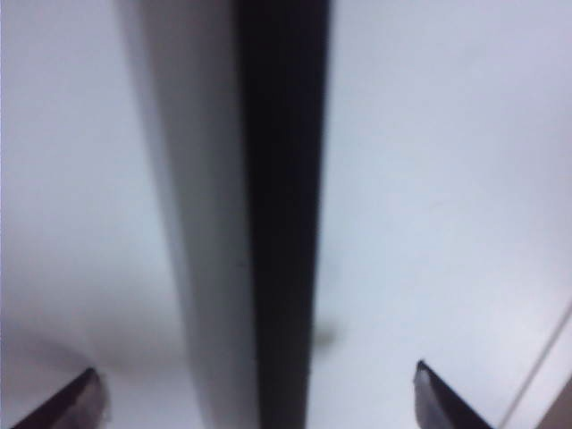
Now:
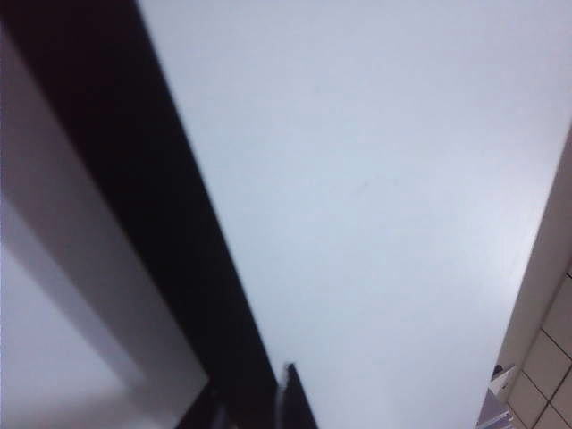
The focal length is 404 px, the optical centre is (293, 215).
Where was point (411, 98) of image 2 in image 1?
out of view
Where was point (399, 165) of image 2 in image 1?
out of view
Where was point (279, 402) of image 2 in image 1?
on the gripper
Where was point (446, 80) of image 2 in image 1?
out of view
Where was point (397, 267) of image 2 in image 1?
out of view
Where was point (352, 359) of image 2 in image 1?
out of view
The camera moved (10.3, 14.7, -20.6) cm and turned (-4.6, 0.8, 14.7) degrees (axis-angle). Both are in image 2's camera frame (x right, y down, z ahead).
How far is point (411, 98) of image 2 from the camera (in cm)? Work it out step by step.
In image 1: out of view, so can't triangulate
Estimated depth ≈ 10.3 cm
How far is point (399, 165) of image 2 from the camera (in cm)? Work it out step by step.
In image 1: out of view, so can't triangulate
Estimated depth ≈ 11.2 cm
